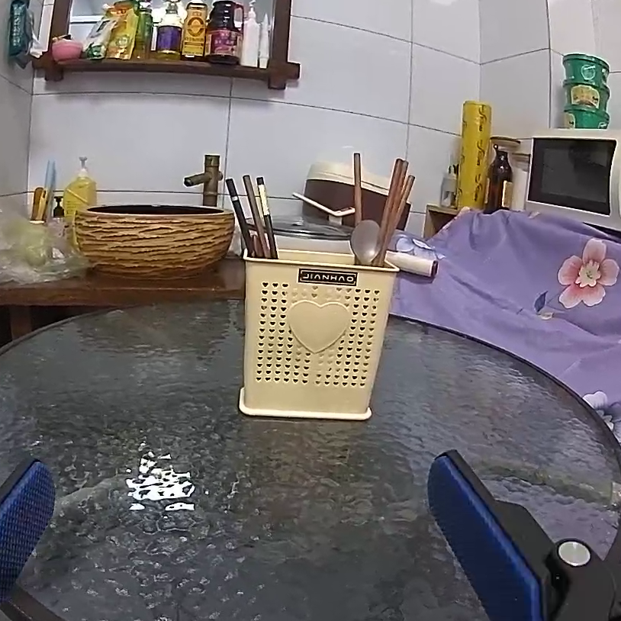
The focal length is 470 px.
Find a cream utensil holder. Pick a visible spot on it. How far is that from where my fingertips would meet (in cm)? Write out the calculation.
Where the fingertips would meet: pixel (241, 445), depth ≈ 13.1 cm
Cream utensil holder: pixel (313, 307), depth ≈ 41.7 cm
Ahead = object depth − fingertip depth = 41.7 − 13.1 = 28.6 cm
Right of the fingertips ≈ 6.4 cm
Down from the fingertips ≈ -4.9 cm
Distance = √(ahead² + right² + down²) = √(28.6² + 6.4² + (-4.9)²) = 29.7 cm
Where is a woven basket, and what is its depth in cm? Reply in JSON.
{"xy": [143, 242], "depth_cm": 93.8}
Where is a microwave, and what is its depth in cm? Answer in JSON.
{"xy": [593, 176], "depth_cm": 85.2}
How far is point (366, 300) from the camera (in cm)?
41.5
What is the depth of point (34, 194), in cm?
119.9
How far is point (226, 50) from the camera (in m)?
1.111
